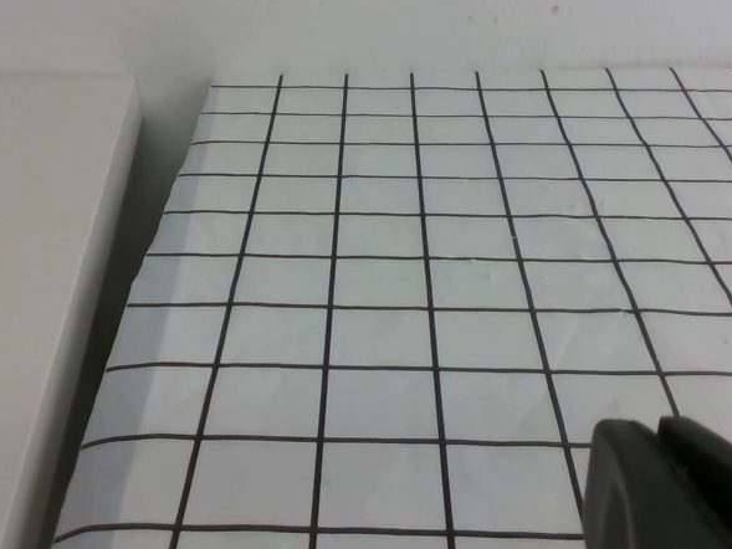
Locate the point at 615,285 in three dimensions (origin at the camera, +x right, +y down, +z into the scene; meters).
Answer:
(0.131, 0.006, 0.397)

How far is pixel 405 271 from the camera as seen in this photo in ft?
1.328

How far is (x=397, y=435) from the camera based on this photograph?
0.318 m

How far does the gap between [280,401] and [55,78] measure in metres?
0.381

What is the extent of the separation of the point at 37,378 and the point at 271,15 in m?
0.328

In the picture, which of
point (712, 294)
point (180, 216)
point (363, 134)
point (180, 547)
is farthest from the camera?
point (363, 134)

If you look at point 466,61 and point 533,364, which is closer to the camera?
point 533,364

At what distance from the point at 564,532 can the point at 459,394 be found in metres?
0.076

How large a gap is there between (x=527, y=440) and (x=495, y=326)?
7.1 cm

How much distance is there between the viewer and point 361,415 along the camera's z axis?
12.84 inches

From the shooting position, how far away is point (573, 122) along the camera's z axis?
0.533 metres

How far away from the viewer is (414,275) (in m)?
0.402

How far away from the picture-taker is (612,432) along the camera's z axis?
0.346 feet

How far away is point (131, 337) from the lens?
0.363 m

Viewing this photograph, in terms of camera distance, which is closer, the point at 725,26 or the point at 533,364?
the point at 533,364

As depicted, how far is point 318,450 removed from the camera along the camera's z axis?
31.1 cm

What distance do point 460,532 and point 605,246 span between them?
0.671 ft

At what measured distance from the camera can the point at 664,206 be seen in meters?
0.454

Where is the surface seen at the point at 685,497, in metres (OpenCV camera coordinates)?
(0.036, 0.026, 0.087)

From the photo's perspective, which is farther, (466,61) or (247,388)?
(466,61)

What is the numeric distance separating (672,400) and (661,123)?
10.42 inches

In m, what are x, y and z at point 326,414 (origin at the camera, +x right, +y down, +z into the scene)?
(-0.017, 0.061, 0.326)

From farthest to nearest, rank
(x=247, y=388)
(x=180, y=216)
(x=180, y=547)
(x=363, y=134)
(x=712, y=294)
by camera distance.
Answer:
(x=363, y=134) → (x=180, y=216) → (x=712, y=294) → (x=247, y=388) → (x=180, y=547)
